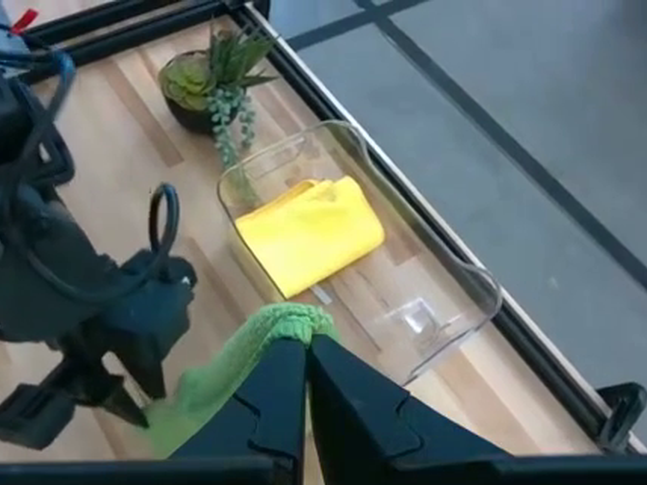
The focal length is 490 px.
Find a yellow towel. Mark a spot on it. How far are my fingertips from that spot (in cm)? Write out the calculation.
Where the fingertips would meet: at (316, 354), depth ≈ 10.9 cm
Yellow towel: at (313, 228), depth ≈ 52.2 cm
Forward = object depth - fingertip depth = 52.2 - 10.9 = 41.3 cm
Right of the fingertips ≈ 3.7 cm
Down from the fingertips ≈ -6.3 cm
Straight-line distance = √(forward² + right² + down²) = √(41.3² + 3.7² + (-6.3)²) = 41.9 cm
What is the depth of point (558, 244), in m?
1.700
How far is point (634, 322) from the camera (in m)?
1.594
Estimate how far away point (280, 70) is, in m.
0.677
